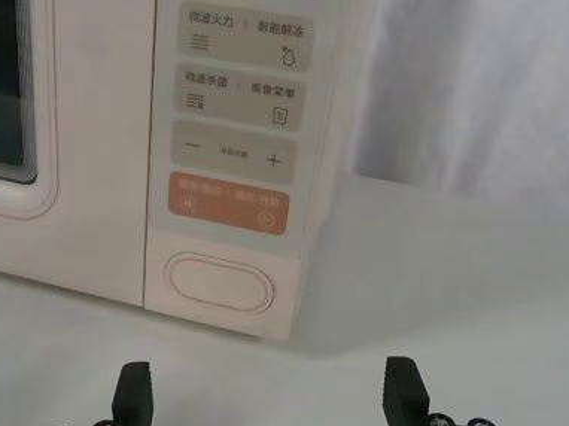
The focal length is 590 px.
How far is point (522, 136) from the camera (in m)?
0.589
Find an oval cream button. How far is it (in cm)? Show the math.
Location: (222, 282)
Opposite edges: (166, 270), (274, 296)
Span in pixels = √((274 − 166)² + (296 − 270)²) = 111 px
Physical span ≈ 5.7 cm
Depth = focal length × physical span / span in pixels = 590 × 5.7 / 111 = 30.3 cm
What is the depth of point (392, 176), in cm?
63.9
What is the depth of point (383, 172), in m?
0.640
